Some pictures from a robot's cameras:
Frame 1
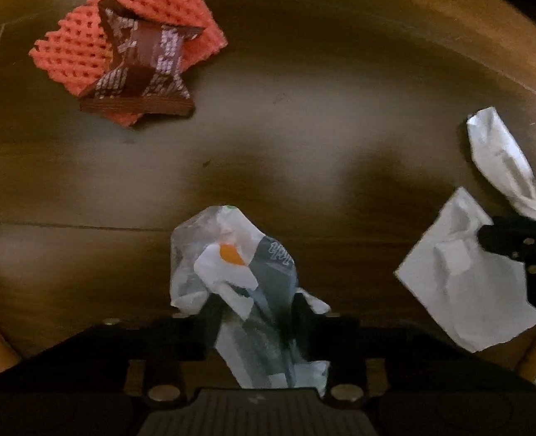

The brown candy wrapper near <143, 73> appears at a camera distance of 5.2 inches.
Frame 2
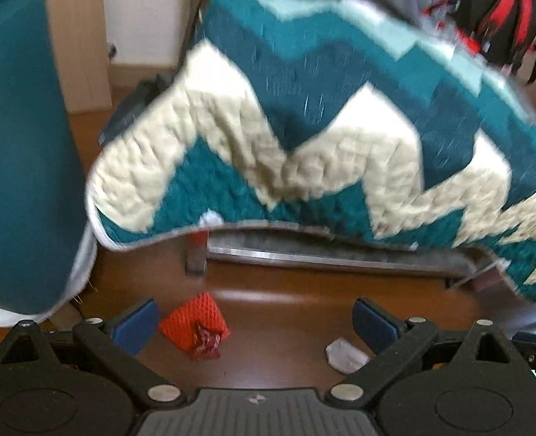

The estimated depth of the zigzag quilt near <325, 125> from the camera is 8.9 inches.
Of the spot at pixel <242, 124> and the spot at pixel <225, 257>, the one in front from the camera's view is the spot at pixel <242, 124>.
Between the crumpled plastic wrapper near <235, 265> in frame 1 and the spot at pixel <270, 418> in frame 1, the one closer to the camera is the spot at pixel <270, 418> in frame 1.
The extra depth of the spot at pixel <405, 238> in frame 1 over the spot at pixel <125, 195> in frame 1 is 1.3 inches.
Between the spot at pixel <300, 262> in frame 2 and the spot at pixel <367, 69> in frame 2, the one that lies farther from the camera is the spot at pixel <300, 262> in frame 2.
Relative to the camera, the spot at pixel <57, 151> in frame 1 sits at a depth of 5.9 inches.
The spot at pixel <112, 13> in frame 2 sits 21.8 inches from the camera.
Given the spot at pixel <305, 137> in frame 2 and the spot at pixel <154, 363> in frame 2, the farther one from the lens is the spot at pixel <154, 363> in frame 2.
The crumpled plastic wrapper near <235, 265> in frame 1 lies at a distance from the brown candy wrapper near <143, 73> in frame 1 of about 4.0 inches.
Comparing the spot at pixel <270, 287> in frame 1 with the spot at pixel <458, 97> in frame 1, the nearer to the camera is the spot at pixel <270, 287> in frame 1.
